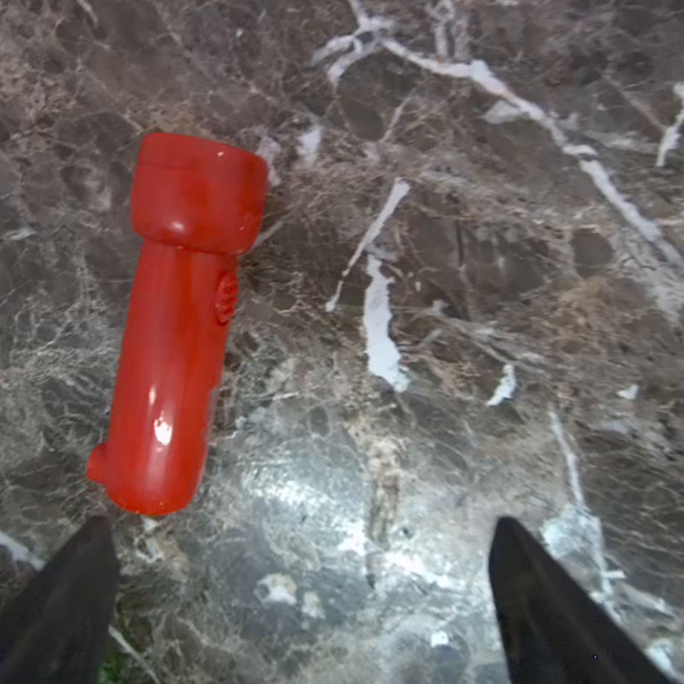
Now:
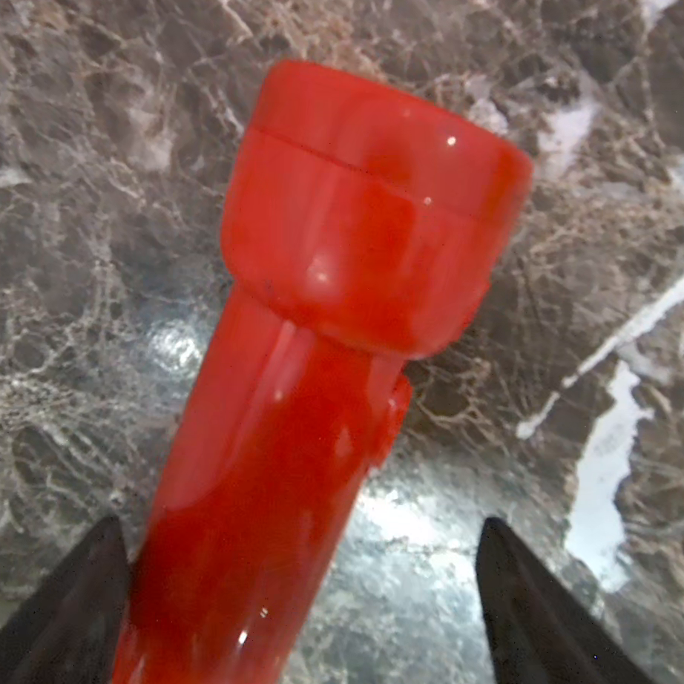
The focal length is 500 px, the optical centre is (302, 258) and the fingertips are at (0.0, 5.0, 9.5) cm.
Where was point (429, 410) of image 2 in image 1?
[276, 308]
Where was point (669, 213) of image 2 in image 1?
[370, 171]
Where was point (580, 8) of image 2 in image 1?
[301, 84]
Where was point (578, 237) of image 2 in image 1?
[329, 194]
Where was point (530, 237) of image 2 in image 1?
[305, 200]
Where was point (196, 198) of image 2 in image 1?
[128, 220]
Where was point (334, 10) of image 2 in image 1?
[182, 109]
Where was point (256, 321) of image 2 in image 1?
[152, 250]
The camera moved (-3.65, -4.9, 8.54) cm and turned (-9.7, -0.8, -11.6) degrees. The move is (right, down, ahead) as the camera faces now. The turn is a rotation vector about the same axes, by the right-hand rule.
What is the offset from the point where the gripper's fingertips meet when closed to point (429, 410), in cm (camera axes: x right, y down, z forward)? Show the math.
In image 1: (276, 308)
Lens distortion: small
With the camera's turn undone = (276, 308) rotated by (9.7, 0.8, 11.6) degrees = (282, 218)
Parallax in y = 218 - 410 = -192 px
Pixels from centre = 218 - 258 = -40 px
Depth = (focal length · move down - pixels from centre · move ahead) / parallax = (500 · (-4.9) - (-40) · 8.54) / (-192) = (-2450 - (-341.6)) / (-192) = -2108.4 / (-192) = 11.0 cm
Right of the camera ≈ 2.8 cm
Down from the camera ≈ 3.1 cm
Offset = (right, down, depth) - fingertips = (2.8, 3.1, 11.0) - (0.0, 5.0, 9.5) = (2.8, -1.9, 1.5) cm
Between the fingers? no
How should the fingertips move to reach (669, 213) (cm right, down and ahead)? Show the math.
In image 1: (370, 171)
Lens distortion: small
With the camera's turn undone = (370, 171) rotated by (9.7, 0.8, 11.6) degrees = (406, 98)
Parallax in x = 406 - 669 = -263 px
Pixels from centre = 406 - 302 = 104 px
Depth = (focal length · move right - pixels from centre · move ahead) / parallax = (500 · (-3.65) - 104 · 8.54) / (-263) = (-1825 - 888.16) / (-263) = -2713.16 / (-263) = 10.3 cm
Right of the camera = (x - centre x) · depth / focal length = (669 - 302) · 10.3 / 500 = 7.6 cm
Down from the camera = (y - centre y) · depth / focal length = (213 - 258) · 10.3 / 500 = -0.9 cm
Offset = (right, down, depth) - fingertips = (7.6, -0.9, 10.3) - (0.0, 5.0, 9.5) = (7.6, -5.9, 0.8) cm
Between the fingers? no
